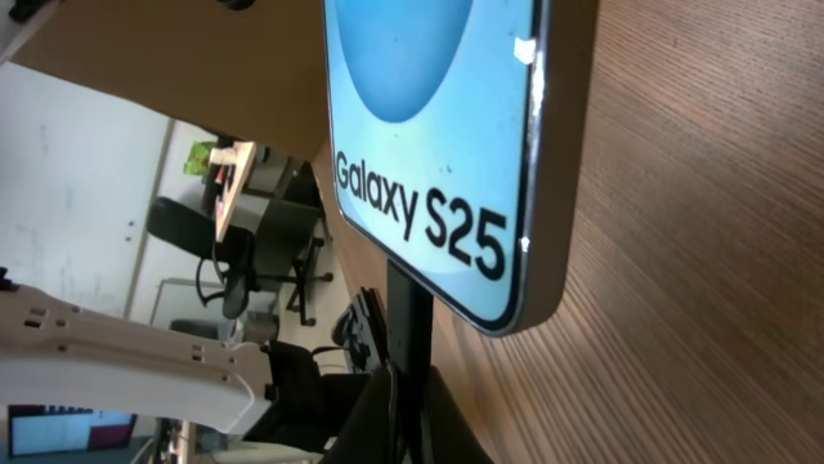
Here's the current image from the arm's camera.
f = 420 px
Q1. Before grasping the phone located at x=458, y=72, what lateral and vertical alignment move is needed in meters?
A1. right 0.01 m, up 0.07 m

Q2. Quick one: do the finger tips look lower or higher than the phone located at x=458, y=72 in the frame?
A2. lower

